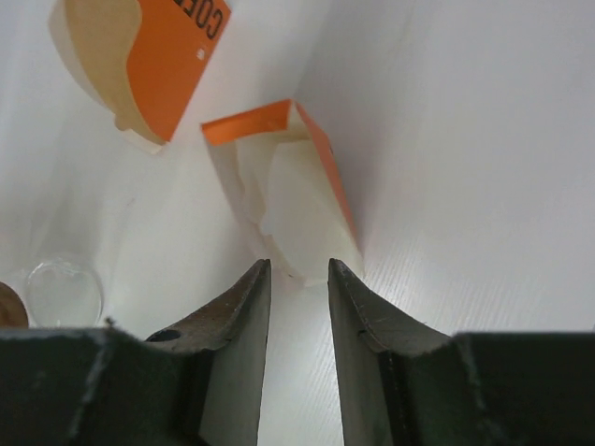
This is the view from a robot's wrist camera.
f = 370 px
### Quick one: depth of the filter box at (288, 180)?
21.5cm.

### Under 13cm from the camera, point (273, 338)?
No.

### How far back from the lens is point (9, 290)?
25.9cm.

### 10cm — is point (111, 36) closer than that to the camera?
No.

### Depth estimate for point (53, 119), please.
35.7cm.

### What's the distance to point (7, 237) from the camera position?
36.9cm.

